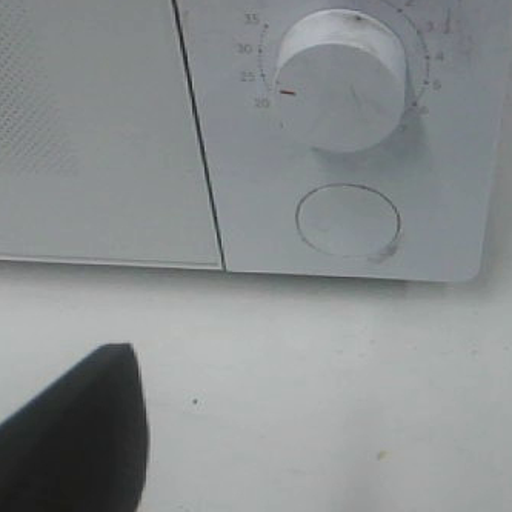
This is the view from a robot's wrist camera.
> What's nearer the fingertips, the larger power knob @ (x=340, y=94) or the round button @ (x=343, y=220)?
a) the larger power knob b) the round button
a
